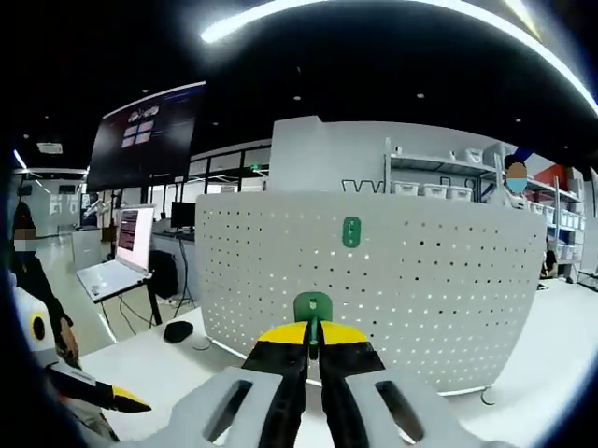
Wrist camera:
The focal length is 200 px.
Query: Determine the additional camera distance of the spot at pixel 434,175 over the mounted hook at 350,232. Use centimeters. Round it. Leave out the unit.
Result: 206
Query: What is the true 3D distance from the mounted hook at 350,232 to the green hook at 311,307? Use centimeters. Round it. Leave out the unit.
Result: 17
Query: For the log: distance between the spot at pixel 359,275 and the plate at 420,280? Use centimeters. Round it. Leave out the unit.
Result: 9
